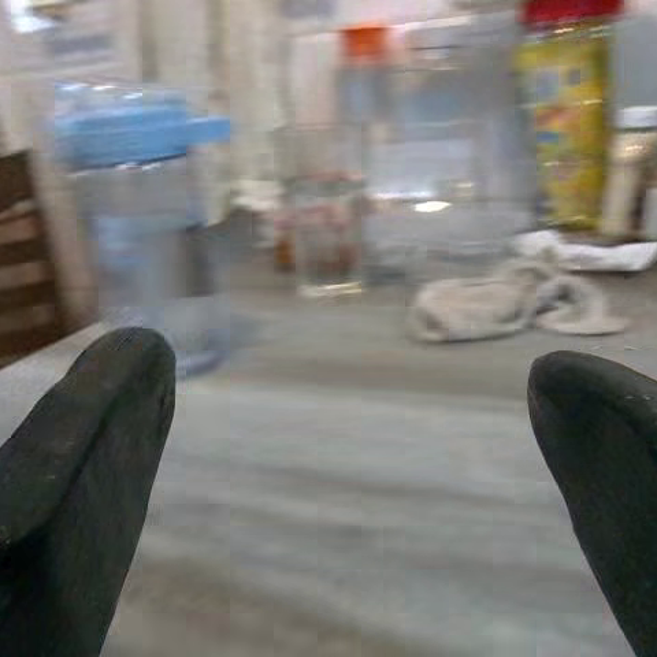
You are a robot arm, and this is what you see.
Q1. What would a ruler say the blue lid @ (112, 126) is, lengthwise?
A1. about 102 mm

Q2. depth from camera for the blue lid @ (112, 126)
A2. about 319 mm

